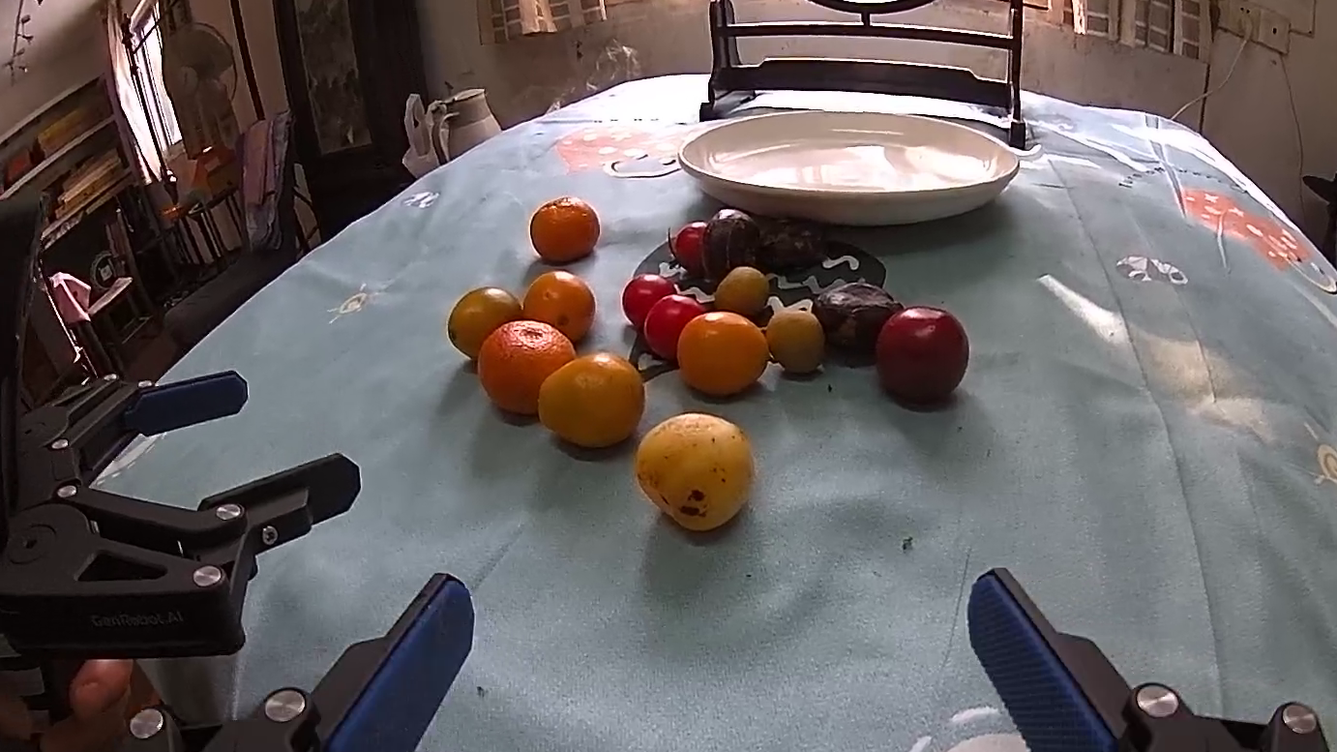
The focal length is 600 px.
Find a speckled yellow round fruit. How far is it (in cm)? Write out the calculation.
Pixel: (696, 468)
Opposite edges: (656, 426), (740, 510)
Apparent size = √((740 − 656)² + (510 − 426)²) = 119 px
True size ≈ 3.9 cm
Distance from the camera = focal length × true size / apparent size = 600 × 3.9 / 119 = 19.7 cm
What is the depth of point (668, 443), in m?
0.189
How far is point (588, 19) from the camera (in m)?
1.134
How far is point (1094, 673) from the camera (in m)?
0.071
